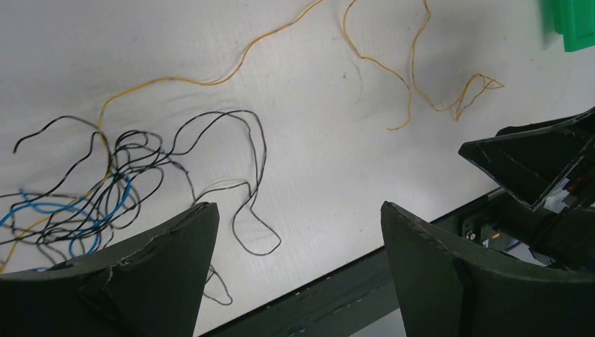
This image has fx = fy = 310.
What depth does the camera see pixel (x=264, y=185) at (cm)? 31.5 cm.
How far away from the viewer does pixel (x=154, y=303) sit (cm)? 8.8 cm.
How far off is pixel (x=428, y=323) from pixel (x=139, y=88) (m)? 0.250 m.
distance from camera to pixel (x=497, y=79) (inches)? 15.3 in.
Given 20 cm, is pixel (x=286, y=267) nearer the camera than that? No.
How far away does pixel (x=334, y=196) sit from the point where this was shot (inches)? 13.9 in.
